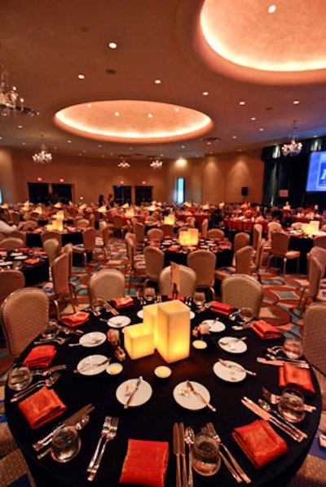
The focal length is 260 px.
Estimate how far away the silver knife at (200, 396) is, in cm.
128.2
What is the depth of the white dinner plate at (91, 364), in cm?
150.5
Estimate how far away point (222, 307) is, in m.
2.179
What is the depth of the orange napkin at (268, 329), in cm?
183.9
